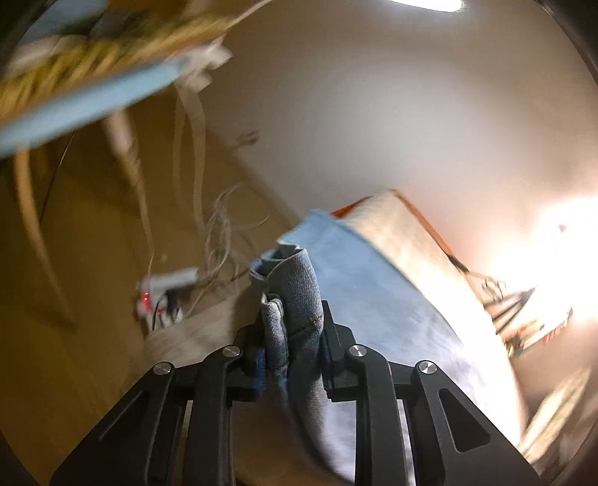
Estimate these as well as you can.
**Question:** depth from camera for point (342, 182)
a. 1024 mm
b. 657 mm
**Answer:** b. 657 mm

**Question:** depth from camera for point (305, 365)
a. 51 mm
b. 30 mm
c. 17 mm
d. 88 mm
**Answer:** d. 88 mm

**Question:** depth from camera for point (245, 202)
a. 731 mm
b. 498 mm
c. 340 mm
d. 1071 mm
**Answer:** a. 731 mm

**Question:** depth from camera for point (439, 82)
a. 681 mm
b. 378 mm
c. 210 mm
**Answer:** b. 378 mm

